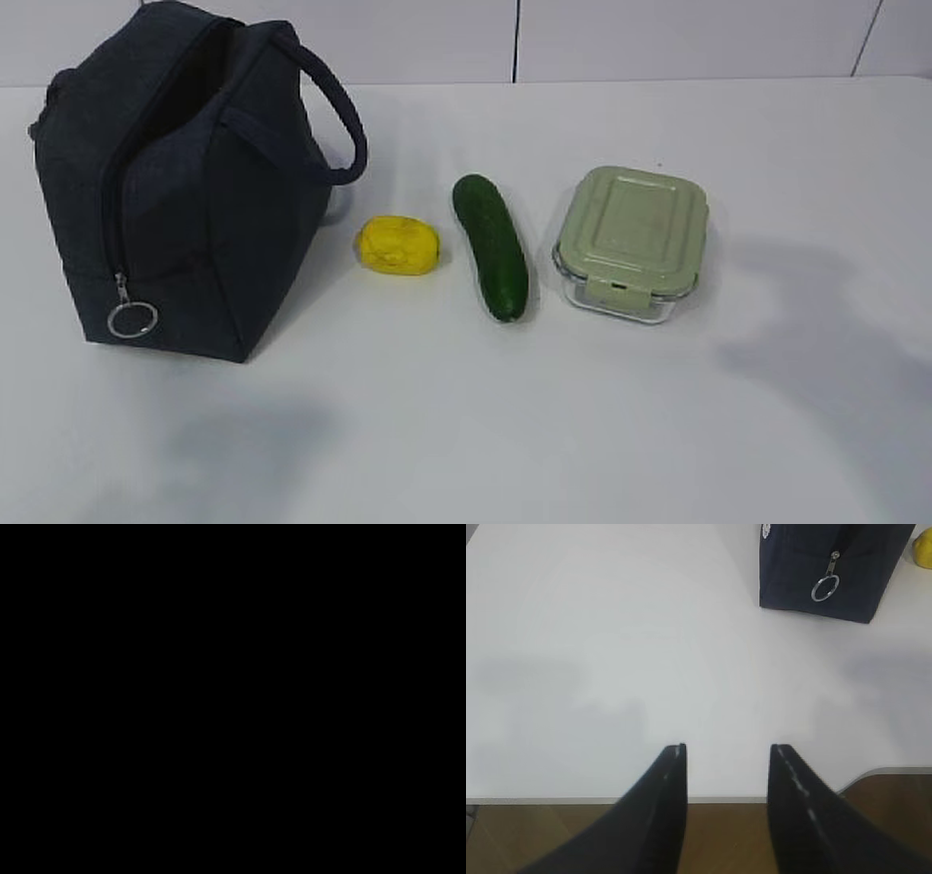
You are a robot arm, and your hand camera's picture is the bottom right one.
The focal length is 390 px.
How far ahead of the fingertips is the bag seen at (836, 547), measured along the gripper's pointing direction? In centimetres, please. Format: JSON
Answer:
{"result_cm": 17.8}
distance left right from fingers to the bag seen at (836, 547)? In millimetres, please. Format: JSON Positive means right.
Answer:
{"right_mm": 74}
